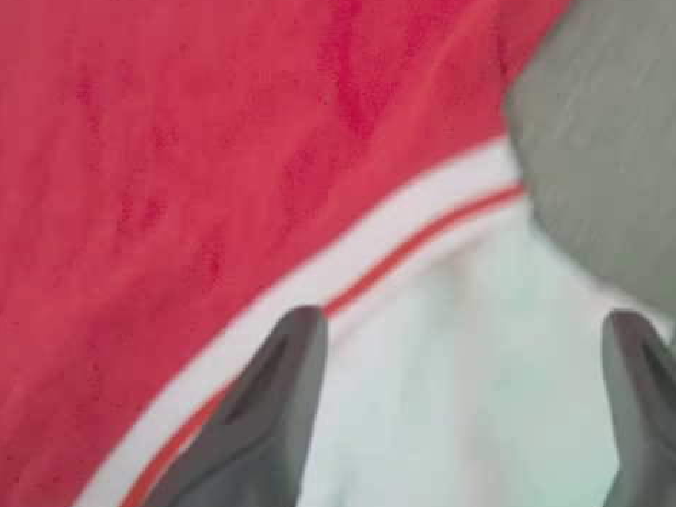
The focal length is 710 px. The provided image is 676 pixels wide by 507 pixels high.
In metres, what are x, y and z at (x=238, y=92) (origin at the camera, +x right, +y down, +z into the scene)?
(-0.027, -0.045, 0.200)

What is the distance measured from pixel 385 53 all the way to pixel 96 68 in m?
0.085

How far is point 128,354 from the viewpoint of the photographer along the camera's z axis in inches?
8.07

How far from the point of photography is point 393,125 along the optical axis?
7.30 inches

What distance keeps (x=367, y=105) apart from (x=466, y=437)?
0.090m

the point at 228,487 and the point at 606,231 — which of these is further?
the point at 606,231

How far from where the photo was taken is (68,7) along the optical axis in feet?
0.707

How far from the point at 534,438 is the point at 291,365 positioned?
0.327ft

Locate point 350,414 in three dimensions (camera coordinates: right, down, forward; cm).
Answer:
(0.3, 4.1, 18.4)

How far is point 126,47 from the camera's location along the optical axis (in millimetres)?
211

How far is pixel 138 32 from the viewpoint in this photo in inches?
8.28

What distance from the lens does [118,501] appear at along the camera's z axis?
7.92 inches

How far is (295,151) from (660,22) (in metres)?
0.103

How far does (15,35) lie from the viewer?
0.717 feet

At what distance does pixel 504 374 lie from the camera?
17.8 cm

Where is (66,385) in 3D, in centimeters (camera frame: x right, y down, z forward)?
(-7.3, 3.6, 20.8)

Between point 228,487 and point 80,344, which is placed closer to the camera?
point 228,487

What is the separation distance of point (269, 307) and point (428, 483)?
6.1cm

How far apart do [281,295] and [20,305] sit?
0.076 meters

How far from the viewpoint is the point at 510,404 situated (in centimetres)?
17.7

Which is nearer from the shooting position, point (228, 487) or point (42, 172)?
point (228, 487)
